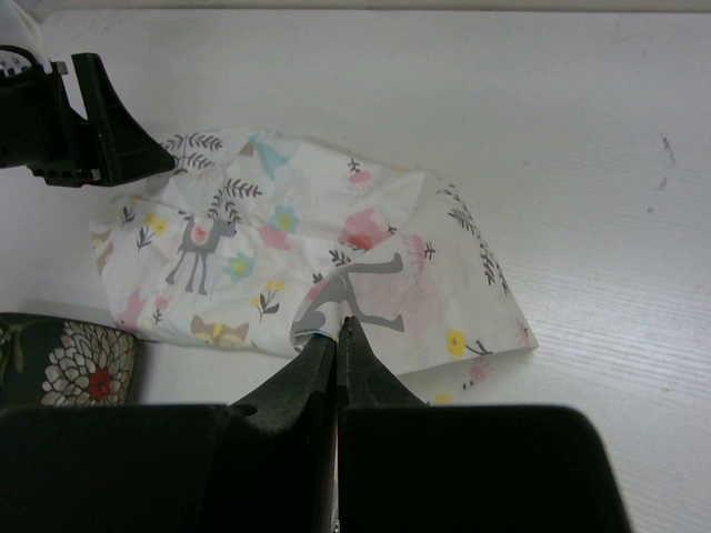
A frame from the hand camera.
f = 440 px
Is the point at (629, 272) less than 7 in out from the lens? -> No
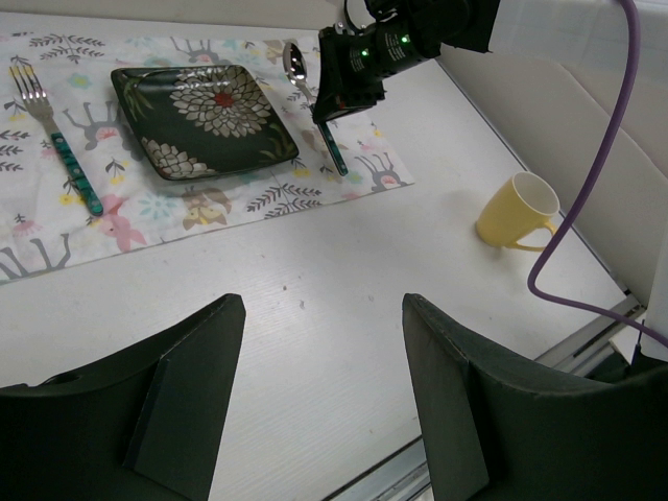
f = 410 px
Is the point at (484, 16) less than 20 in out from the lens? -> Yes
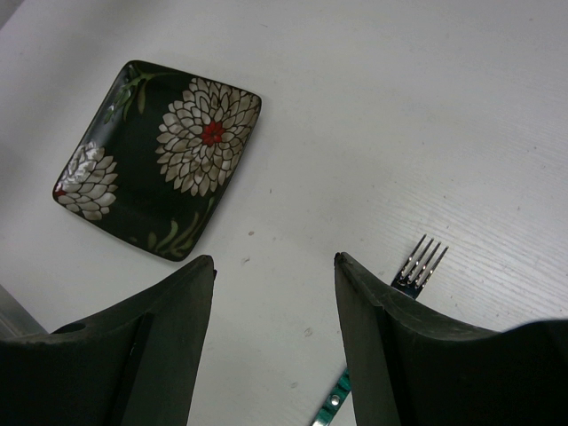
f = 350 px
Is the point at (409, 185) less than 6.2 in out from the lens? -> No
